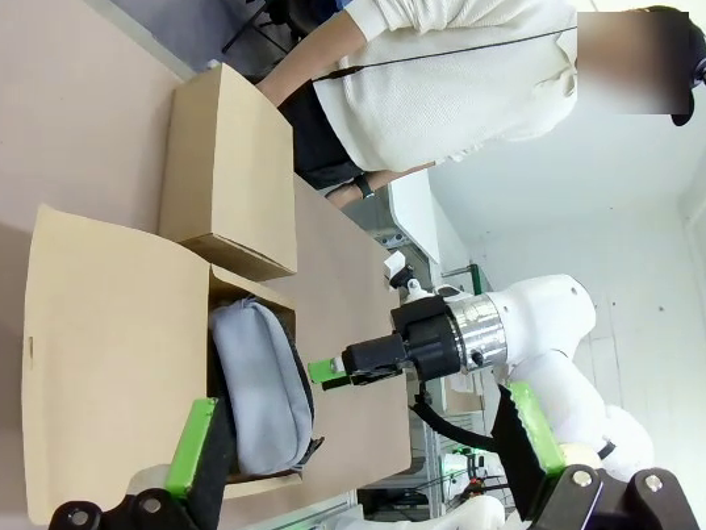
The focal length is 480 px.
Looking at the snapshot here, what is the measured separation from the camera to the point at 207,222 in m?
0.500

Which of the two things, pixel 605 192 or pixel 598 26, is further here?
pixel 605 192

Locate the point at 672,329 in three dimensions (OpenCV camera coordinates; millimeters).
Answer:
(2618, 503, 3268)

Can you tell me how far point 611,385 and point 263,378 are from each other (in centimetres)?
366.8

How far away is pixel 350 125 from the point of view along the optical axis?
945mm

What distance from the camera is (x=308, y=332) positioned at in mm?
829

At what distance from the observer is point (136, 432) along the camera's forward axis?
346 millimetres

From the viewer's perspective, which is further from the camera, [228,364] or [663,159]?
[663,159]

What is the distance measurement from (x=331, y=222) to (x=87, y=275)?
69.7cm

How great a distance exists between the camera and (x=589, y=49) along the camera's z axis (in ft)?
2.435

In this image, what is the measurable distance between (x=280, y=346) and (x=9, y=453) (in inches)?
12.73

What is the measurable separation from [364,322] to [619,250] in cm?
345.6

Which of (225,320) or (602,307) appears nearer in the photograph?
(225,320)

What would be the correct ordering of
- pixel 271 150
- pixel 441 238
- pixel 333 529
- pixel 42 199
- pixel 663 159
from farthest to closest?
pixel 663 159 → pixel 441 238 → pixel 333 529 → pixel 271 150 → pixel 42 199

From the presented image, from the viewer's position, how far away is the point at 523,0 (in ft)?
2.374

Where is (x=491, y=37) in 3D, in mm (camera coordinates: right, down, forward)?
(253, -416, 780)

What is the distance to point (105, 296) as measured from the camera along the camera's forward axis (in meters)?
0.354

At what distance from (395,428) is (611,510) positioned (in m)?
1.098

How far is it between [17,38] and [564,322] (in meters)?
0.681

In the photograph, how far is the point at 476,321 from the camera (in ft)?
1.680

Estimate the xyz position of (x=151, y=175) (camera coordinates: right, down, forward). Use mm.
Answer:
(-245, -111, 541)

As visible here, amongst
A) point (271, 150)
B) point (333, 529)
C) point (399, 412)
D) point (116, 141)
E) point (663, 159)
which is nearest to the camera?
point (116, 141)

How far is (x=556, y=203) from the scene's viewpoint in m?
3.665
